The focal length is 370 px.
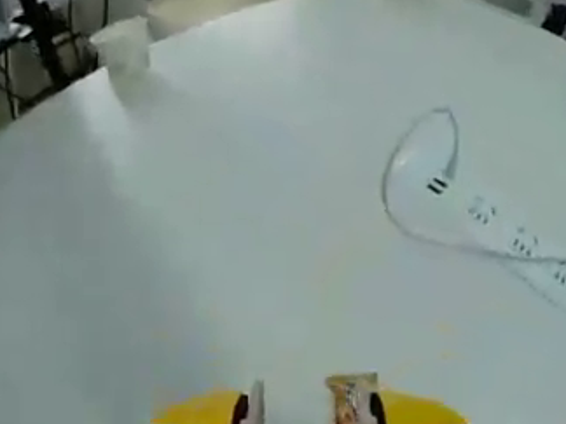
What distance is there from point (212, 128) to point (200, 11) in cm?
306.4

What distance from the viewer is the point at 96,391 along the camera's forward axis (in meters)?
0.20

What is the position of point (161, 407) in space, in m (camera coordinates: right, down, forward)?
(-0.074, 0.115, 0.190)

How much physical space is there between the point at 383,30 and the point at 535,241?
16.10 inches

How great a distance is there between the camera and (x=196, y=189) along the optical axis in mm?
304

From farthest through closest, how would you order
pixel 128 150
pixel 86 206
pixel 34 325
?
pixel 128 150
pixel 86 206
pixel 34 325

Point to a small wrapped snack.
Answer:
(350, 409)

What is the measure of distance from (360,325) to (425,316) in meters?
0.04

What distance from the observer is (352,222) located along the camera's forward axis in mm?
269

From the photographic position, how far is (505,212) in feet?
0.86

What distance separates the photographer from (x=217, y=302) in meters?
0.23

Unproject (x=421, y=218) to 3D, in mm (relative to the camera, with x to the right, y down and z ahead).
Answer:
(104, 5, 265)

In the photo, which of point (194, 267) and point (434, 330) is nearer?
point (434, 330)

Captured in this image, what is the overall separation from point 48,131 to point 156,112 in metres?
0.16

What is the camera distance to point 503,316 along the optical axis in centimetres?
20.6

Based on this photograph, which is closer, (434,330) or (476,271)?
(434,330)

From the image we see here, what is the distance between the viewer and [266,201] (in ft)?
0.95

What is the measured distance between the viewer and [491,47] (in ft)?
1.55
